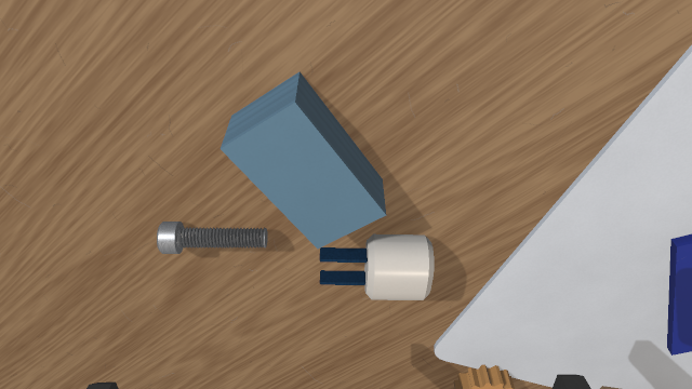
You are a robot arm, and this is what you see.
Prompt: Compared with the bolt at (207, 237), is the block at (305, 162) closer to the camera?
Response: Yes.

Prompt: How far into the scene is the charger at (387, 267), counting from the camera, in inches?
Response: Roughly 7.3 inches.

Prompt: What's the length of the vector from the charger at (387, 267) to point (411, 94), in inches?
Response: Roughly 2.5 inches.

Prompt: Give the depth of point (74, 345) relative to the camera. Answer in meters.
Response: Roughly 0.245 meters.

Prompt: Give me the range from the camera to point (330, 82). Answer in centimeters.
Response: Roughly 16.1 centimeters.

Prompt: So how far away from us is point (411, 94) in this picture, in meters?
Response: Roughly 0.163 meters.

